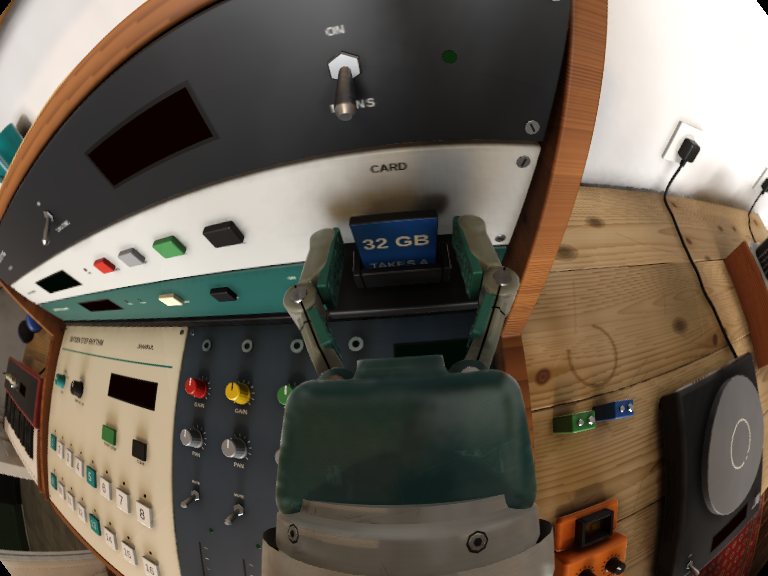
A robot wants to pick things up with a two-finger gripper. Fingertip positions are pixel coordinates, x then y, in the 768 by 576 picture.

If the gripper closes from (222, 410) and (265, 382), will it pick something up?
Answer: Yes

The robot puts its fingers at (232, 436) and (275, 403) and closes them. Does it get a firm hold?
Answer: No

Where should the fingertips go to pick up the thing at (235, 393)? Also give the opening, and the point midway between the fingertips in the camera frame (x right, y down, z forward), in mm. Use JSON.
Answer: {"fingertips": [[237, 412], [246, 373]], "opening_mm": 38, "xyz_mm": [-131, 96, 226]}

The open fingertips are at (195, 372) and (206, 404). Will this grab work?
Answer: Yes

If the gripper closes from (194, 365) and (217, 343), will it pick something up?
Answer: No

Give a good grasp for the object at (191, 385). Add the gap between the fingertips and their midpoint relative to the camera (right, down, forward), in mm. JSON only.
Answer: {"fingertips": [[196, 406], [203, 369]], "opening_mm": 40, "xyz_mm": [-185, 101, 231]}

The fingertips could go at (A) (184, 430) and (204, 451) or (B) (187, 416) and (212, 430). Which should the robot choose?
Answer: A

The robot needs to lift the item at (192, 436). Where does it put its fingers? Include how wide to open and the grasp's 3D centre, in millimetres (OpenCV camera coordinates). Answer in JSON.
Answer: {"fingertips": [[195, 417], [196, 457]], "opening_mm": 40, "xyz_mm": [-184, 146, 207]}

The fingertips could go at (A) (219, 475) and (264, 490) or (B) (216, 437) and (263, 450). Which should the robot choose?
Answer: B

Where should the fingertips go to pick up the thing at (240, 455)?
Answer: [[236, 427], [240, 468]]

